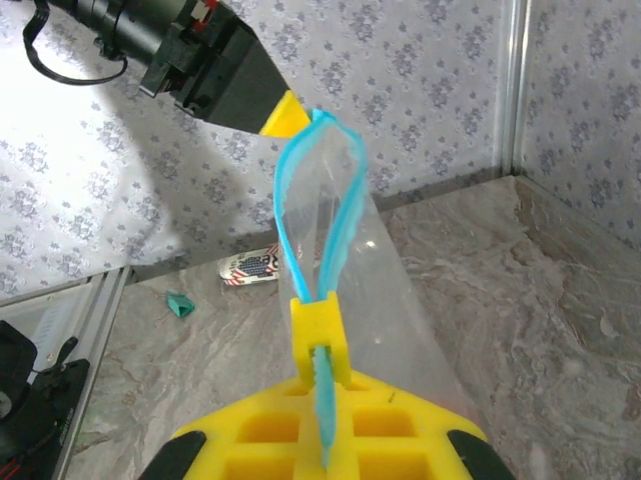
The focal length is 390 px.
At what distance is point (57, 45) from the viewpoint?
0.495 metres

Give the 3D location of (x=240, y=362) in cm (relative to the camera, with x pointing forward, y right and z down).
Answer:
(48.2, -10.0, 15.1)

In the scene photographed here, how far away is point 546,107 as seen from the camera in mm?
614

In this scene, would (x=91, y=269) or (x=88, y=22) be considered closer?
(x=88, y=22)

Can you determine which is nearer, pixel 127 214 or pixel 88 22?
pixel 88 22

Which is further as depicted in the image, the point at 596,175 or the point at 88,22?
the point at 596,175

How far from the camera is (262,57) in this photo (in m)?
0.237

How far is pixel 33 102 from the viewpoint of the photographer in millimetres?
535

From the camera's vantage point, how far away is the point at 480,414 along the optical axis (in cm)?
37.4

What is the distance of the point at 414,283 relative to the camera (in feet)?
1.737

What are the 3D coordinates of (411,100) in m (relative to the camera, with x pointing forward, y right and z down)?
(0.646, 0.148, -0.233)

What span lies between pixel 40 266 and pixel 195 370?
40.3 centimetres

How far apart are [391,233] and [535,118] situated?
0.311 meters

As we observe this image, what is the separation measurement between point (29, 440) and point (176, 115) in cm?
44.7

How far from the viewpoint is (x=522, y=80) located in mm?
636

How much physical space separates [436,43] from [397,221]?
284 millimetres

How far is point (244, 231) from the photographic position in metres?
0.722

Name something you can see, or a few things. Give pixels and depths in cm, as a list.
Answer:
- zipper [323, 401]: 7.1 cm
